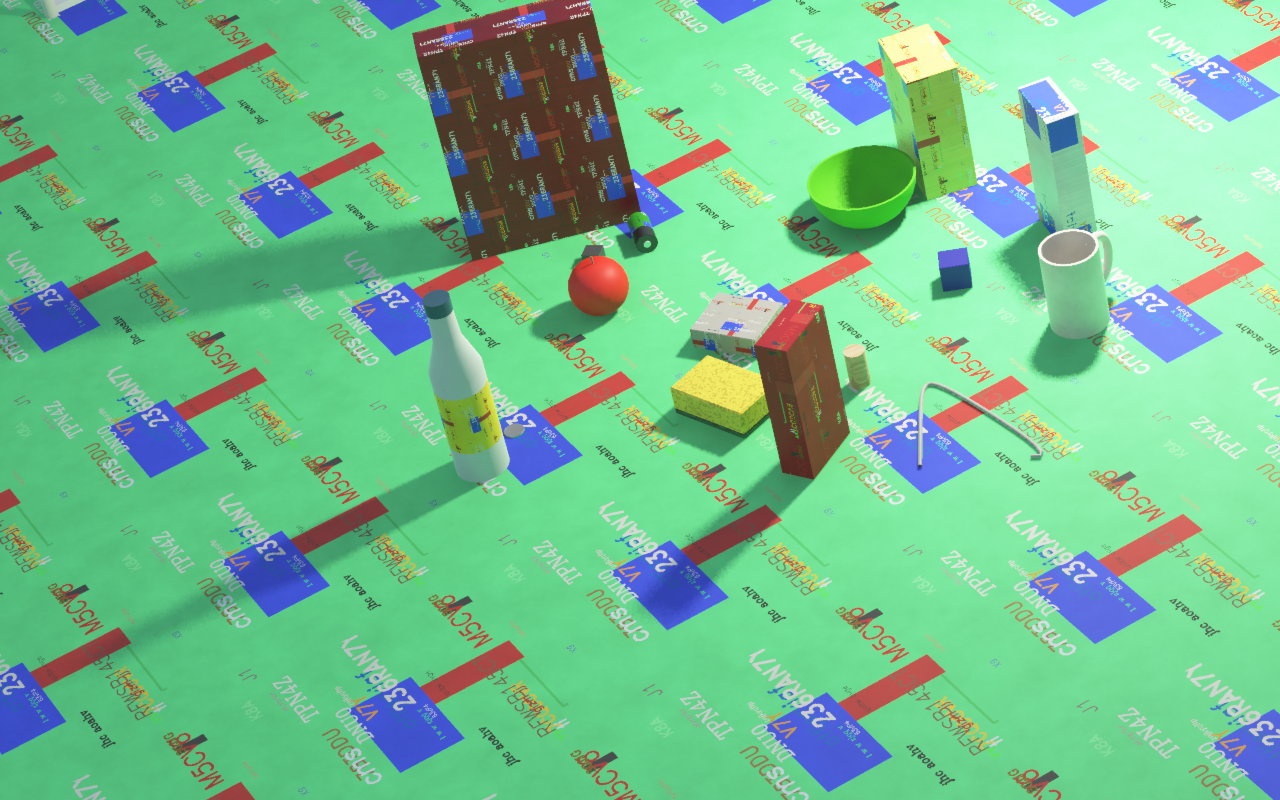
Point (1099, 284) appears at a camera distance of 4.35 m.
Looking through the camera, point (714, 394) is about 4.37 m away.
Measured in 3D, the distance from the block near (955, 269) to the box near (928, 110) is 0.21 m.
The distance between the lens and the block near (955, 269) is 4.47 m.
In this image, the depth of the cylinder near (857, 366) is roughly 4.36 m.
